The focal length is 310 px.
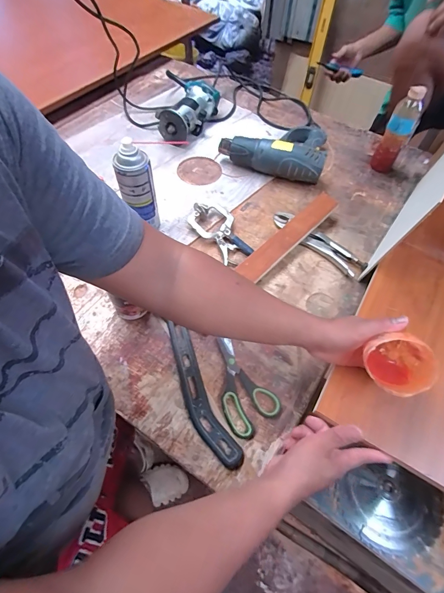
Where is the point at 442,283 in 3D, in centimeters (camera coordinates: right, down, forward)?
(39.8, -2.3, 56.6)

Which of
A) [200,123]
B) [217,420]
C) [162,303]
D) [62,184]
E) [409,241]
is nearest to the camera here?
[62,184]

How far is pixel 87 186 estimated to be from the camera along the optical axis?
0.28m

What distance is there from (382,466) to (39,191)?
33.81 inches

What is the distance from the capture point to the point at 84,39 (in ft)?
4.92

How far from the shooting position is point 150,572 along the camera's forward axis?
0.28 metres

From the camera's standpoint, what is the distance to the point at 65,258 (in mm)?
289

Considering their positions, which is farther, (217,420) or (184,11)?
(184,11)

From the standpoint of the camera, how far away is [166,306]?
37.7 centimetres

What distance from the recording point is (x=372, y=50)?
1092 mm

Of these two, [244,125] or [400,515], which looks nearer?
[400,515]

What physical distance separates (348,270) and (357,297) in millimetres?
58

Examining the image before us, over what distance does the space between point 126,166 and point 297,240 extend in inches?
13.89

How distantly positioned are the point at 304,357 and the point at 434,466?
224 millimetres

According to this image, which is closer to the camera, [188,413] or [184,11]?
[188,413]

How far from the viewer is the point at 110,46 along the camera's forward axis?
57.81 inches

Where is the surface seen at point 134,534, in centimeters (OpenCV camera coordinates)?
(-8.6, 23.6, 31.1)

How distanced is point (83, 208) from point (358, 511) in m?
0.80

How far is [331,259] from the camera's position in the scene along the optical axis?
2.141 feet

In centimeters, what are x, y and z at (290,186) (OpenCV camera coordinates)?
(17.1, -27.2, 77.8)

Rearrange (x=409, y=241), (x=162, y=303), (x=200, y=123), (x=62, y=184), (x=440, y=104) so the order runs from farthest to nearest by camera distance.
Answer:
(x=440, y=104) → (x=200, y=123) → (x=409, y=241) → (x=162, y=303) → (x=62, y=184)

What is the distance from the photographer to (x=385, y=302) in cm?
54.1

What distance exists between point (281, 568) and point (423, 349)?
3.491 feet
